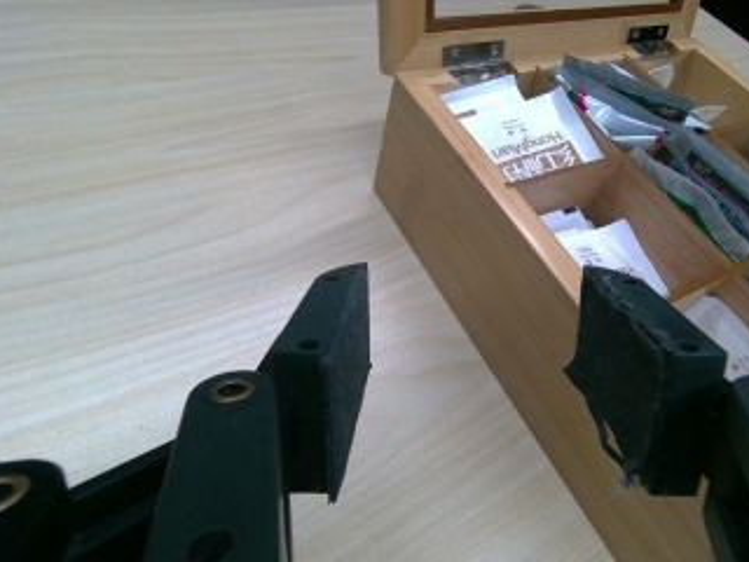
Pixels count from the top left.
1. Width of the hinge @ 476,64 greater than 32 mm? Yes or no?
no
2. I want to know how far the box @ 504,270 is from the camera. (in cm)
21 cm
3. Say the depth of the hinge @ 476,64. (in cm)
25 cm
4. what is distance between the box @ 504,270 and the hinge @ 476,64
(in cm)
12 cm
